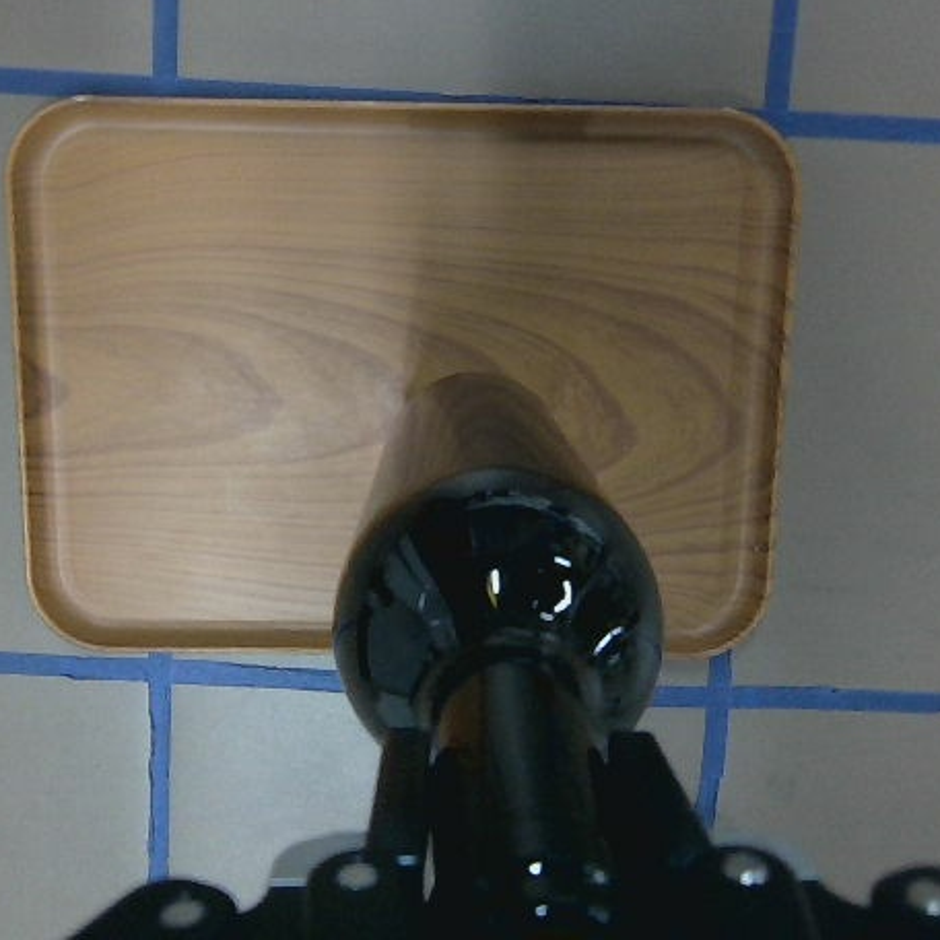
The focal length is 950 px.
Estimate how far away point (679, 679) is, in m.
0.419
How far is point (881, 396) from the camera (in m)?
0.400
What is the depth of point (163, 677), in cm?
41.4
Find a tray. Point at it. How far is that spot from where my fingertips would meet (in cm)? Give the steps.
Where the fingertips would meet: at (518, 790), depth ≈ 16.0 cm
Tray: at (244, 275), depth ≈ 38.5 cm
Forward = object depth − fingertip depth = 38.5 − 16.0 = 22.5 cm
Right of the fingertips ≈ -9.4 cm
Down from the fingertips ≈ -12.6 cm
Distance = √(forward² + right² + down²) = √(22.5² + (-9.4)² + (-12.6)²) = 27.4 cm
